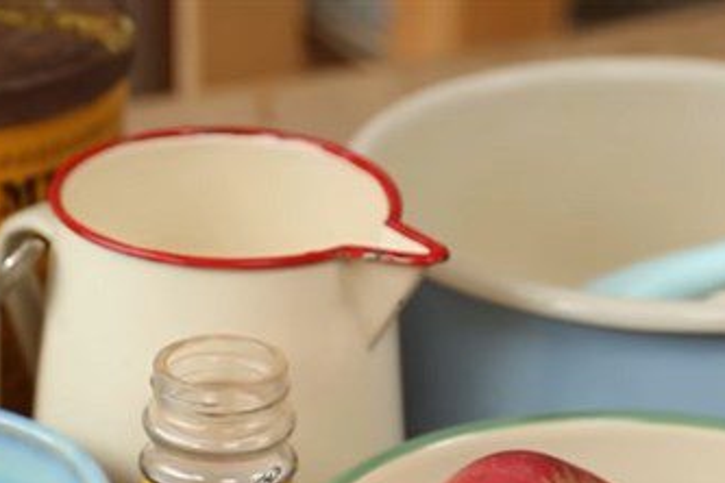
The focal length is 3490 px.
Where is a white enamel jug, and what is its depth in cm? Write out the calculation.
Position in the image: (214, 277)
Edges: (40, 360), (410, 229)
Size in the image = √((410 - 40)² + (360 - 229)²) = 393 px
True size ≈ 10.7 cm
Depth = focal length × true size / size in the image = 3490 × 10.7 / 393 = 95.0 cm
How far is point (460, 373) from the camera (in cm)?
98.5
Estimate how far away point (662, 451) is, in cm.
93.3
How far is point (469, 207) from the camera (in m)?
1.099
